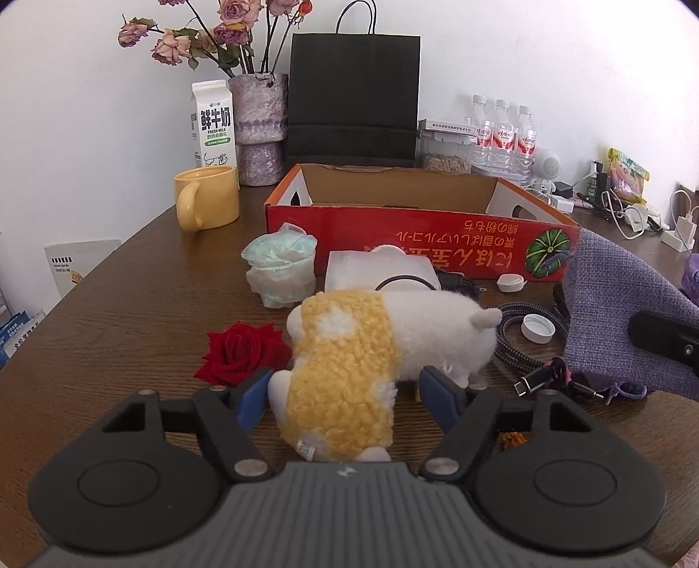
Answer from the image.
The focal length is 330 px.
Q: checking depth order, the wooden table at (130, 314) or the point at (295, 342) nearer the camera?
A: The point at (295, 342).
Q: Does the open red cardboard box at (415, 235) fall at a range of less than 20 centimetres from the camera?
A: No.
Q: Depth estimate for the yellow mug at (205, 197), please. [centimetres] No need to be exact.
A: 40 centimetres.
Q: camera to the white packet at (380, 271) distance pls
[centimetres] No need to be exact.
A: 24 centimetres.
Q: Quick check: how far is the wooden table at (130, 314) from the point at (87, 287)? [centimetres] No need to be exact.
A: 11 centimetres.
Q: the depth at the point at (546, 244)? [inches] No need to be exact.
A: 12 inches.
